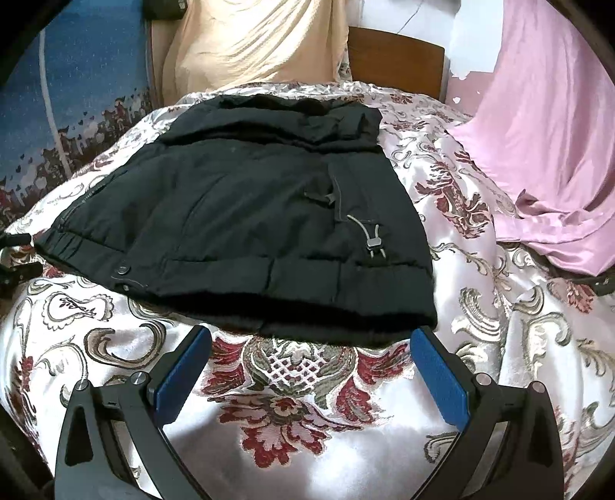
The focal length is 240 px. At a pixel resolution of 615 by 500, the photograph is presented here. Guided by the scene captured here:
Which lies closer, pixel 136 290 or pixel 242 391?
pixel 242 391

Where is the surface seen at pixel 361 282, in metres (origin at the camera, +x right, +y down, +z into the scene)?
(0.033, 0.014, 0.147)

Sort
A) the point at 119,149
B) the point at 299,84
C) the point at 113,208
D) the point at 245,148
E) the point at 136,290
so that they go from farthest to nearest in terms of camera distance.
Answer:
the point at 299,84 → the point at 119,149 → the point at 245,148 → the point at 113,208 → the point at 136,290

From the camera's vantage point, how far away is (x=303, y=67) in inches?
44.29

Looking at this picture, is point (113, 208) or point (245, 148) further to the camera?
point (245, 148)

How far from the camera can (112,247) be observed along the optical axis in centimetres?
19.2

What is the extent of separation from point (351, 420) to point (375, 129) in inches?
20.46

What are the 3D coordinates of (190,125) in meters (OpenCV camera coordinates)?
(-0.257, -0.292, 0.409)

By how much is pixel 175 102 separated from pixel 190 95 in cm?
69.8

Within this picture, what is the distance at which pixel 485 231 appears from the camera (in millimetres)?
246

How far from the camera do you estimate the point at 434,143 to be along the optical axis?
1.607 feet

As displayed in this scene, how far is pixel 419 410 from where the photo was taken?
0.10m

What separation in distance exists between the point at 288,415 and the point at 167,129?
2.429ft

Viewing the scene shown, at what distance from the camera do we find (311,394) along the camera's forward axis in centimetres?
13.0

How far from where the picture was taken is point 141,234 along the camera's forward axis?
8.10 inches

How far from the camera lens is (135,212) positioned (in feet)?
0.72

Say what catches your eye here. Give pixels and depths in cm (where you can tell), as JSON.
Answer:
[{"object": "brown headboard", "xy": [396, 62]}, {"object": "cream cloth", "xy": [261, 42]}, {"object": "jacket", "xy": [238, 231], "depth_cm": 18.7}, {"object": "blue patterned wall", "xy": [77, 77]}, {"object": "pink garment", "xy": [550, 154]}]

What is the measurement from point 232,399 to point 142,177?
309mm
